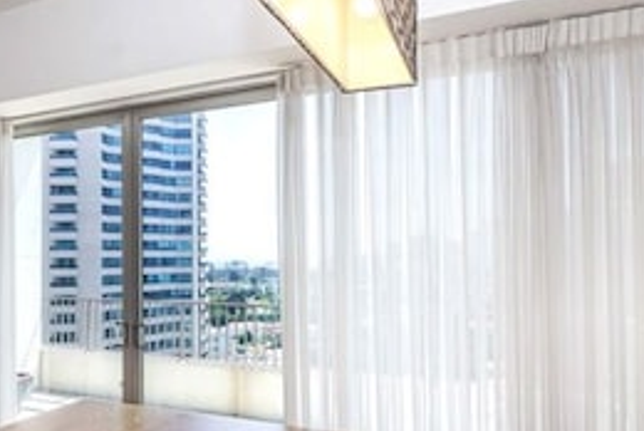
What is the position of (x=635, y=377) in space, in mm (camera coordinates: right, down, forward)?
(1142, 622, 2489)

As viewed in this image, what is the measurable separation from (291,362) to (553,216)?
4.32ft

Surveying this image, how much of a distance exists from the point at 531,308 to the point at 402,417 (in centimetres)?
72

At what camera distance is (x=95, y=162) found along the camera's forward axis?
3.90 m

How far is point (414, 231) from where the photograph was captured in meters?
2.78

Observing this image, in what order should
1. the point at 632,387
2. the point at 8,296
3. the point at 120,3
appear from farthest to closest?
the point at 8,296 → the point at 120,3 → the point at 632,387

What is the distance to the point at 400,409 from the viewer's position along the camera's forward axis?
2.75 meters

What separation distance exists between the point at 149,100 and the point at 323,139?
1229mm

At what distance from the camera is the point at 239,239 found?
11.3ft

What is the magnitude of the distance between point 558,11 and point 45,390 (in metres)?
3.84

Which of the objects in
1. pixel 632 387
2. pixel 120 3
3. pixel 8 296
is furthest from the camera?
pixel 8 296

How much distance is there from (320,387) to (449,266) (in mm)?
822

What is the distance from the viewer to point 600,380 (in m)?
2.51

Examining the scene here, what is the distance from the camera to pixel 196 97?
349cm

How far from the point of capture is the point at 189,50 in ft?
9.46

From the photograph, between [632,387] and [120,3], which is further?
[120,3]

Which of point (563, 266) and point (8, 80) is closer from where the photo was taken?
point (563, 266)

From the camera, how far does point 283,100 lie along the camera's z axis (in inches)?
120

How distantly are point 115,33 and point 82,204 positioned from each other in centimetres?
135

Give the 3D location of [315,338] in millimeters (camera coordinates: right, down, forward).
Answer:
(-56, 594, 2928)

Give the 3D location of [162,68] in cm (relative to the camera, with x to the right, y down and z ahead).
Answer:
(-80, -71, 294)

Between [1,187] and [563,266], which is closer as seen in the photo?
[563,266]

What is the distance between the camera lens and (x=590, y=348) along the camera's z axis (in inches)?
99.8
